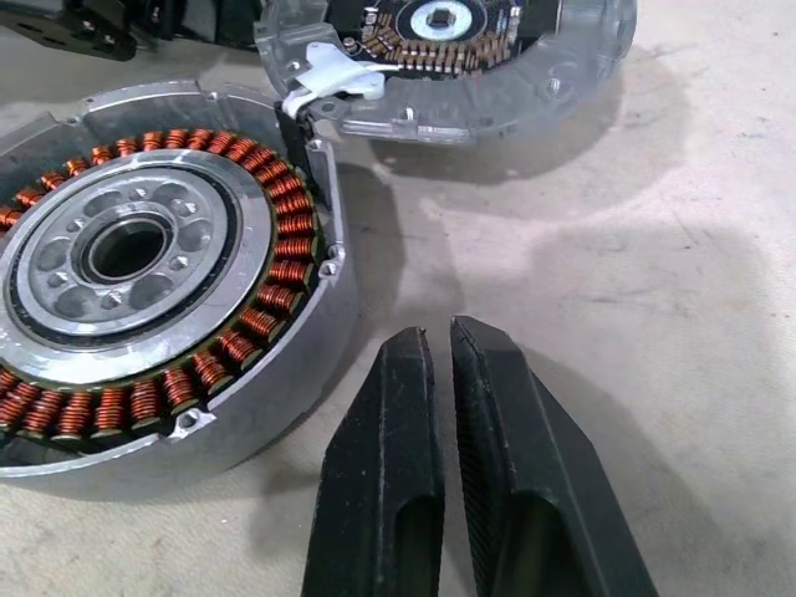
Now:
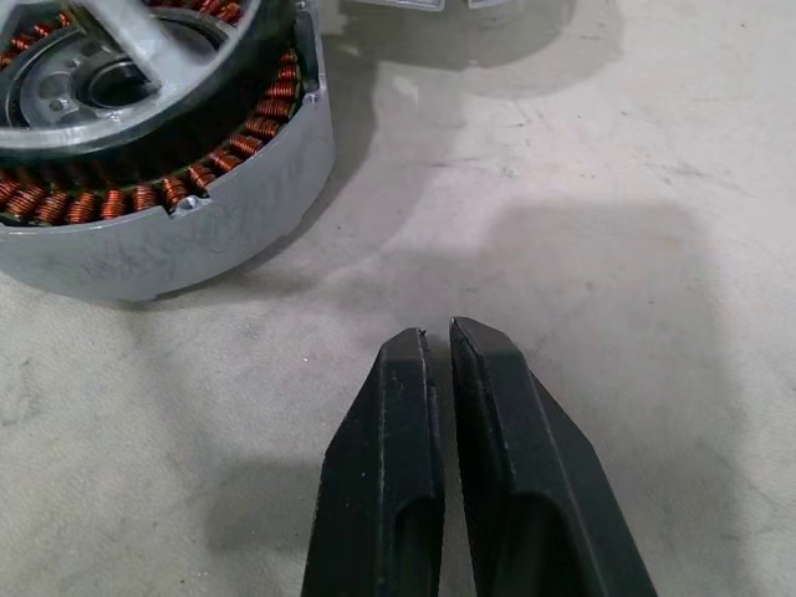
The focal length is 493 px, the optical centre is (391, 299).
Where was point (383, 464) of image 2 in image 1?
on the gripper
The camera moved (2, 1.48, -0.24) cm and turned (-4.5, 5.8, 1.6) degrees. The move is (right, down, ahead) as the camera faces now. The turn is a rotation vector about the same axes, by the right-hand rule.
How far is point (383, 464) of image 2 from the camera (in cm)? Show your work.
Match in image 1: it moves with the camera, so can't triangulate
Depth by eye ~ 6.1 cm
